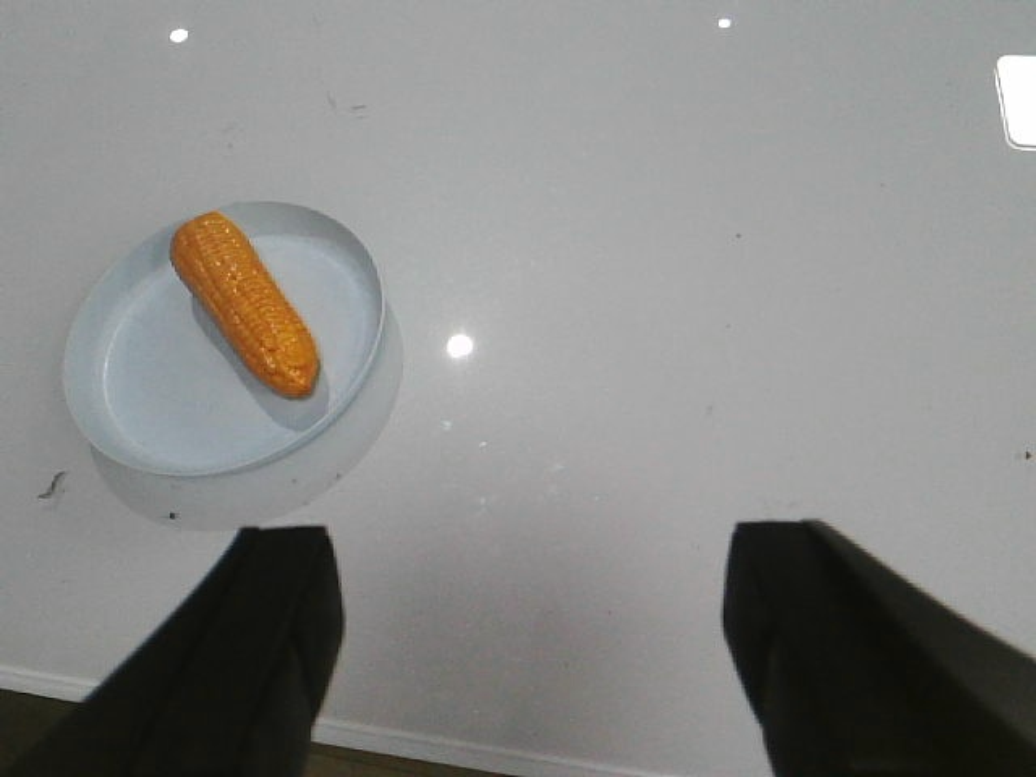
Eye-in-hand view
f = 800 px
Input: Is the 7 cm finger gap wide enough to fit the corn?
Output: yes
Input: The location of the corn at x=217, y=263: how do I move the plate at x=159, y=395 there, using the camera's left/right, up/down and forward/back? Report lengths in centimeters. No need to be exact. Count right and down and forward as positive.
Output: [+4, -7, -1]
